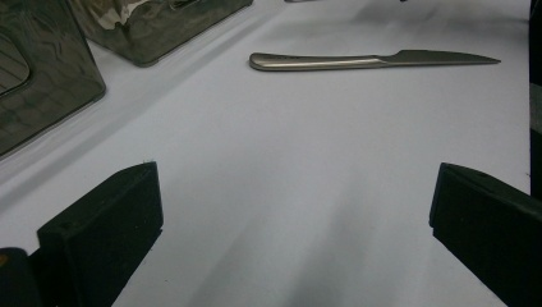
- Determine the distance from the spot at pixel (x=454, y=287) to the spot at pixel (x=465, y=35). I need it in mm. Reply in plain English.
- Roughly 273 mm in a straight line.
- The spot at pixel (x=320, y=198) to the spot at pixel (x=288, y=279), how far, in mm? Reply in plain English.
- About 47 mm apart.
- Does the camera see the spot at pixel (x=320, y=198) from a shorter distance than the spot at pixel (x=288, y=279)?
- no
